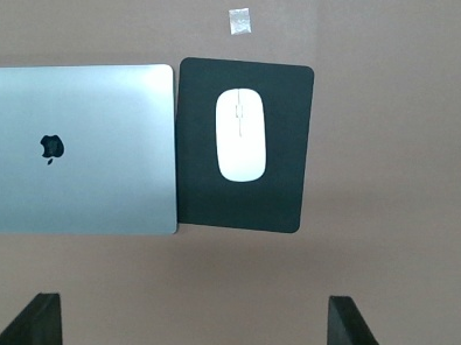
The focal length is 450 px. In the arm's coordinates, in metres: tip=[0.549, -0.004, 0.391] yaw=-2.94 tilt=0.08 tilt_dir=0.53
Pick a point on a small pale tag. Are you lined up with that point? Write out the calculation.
Small pale tag: pixel (241, 21)
Spot straight below the gripper: (239, 150)
Error right in the image ≈ 0.003 m
Error up in the image ≈ 0.155 m
Image right, in the arm's axes = (cos(yaw), sin(yaw)) = (cos(-2.94), sin(-2.94)) = (-0.980, -0.200)
Image up, in the arm's axes = (-sin(yaw), cos(yaw)) = (0.200, -0.980)
Move = error right × image right + error up × image up = 0.003 × (-0.980, -0.200) + 0.155 × (0.200, -0.980) = (0.028, -0.152) m
Target = tip + move = (0.549, -0.004) + (0.028, -0.152) = (0.577, -0.156) m
Length of the move = √(0.028² + (-0.152)²) = 0.155 m
Lined up (within 0.02 m)? 0.155 ≥ 0.02, so no
